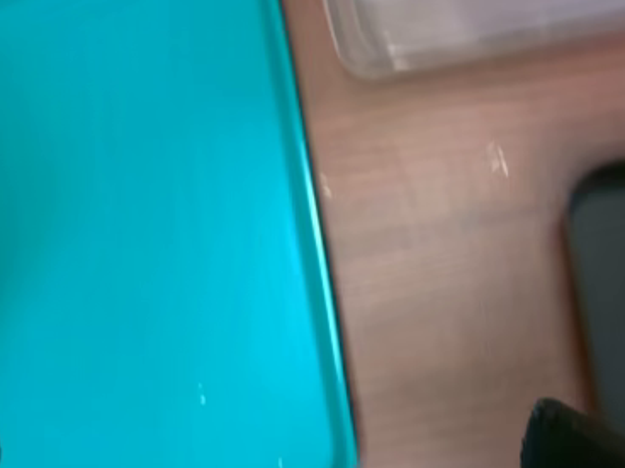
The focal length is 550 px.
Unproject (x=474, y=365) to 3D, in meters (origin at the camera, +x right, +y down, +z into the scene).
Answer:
(0.089, 0.073, 0.318)

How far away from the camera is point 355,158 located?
1.125 feet

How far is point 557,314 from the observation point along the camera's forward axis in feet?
1.024

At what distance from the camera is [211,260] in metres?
0.351

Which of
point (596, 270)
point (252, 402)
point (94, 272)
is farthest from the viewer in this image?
point (94, 272)

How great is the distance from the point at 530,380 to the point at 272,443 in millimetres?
150

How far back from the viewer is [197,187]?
359 mm

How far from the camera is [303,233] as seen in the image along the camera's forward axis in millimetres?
340

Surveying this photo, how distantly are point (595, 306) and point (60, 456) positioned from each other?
0.342m

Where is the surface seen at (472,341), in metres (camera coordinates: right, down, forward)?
(0.089, 0.060, 0.319)

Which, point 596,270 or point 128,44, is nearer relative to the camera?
point 596,270

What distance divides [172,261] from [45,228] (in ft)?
0.346

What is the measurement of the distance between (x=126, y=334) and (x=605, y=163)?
0.305 meters

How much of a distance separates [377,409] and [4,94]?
35.4 centimetres

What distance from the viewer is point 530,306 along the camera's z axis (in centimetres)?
31.5

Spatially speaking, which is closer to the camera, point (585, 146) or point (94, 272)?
point (585, 146)

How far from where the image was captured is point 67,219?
0.377 m

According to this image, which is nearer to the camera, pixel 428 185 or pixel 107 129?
pixel 428 185

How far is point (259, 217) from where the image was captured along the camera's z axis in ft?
1.140

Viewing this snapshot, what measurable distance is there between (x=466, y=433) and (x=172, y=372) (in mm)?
179

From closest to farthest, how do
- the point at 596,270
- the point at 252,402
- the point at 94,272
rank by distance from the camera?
the point at 596,270 < the point at 252,402 < the point at 94,272

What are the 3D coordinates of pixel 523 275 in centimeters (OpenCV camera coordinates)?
(11.6, 2.3, 31.7)

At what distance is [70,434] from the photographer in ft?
1.176
